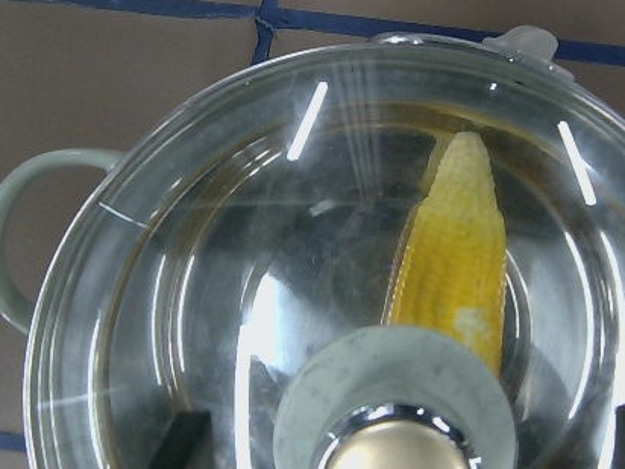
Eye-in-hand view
The along-axis distance from the fingertips to the lid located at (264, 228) works out to 0.16 m.
Along the camera's viewing axis, the corn is 0.28 m out.
Centering the claw on the lid means moving it 0.05 m left and 0.02 m up.
Relative to the gripper, the corn is on the right.
